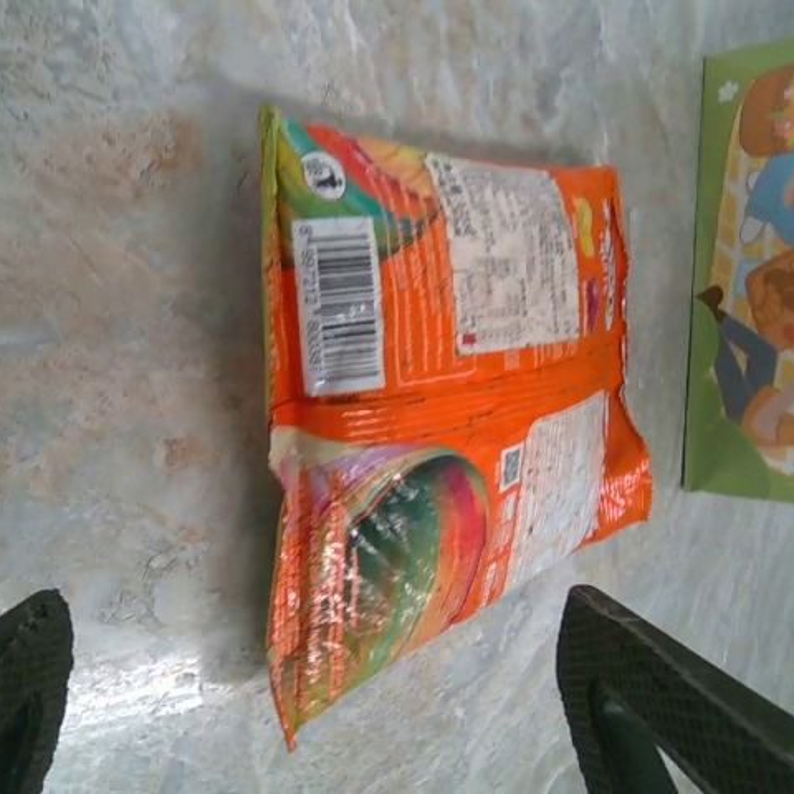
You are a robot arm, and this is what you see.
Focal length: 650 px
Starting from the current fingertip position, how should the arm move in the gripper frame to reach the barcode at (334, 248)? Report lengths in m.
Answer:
right: 0.004 m, up: 0.039 m, forward: 0.063 m
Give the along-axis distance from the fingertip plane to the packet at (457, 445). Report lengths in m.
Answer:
0.063 m
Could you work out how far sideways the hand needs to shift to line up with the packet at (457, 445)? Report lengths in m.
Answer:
right: 0.035 m
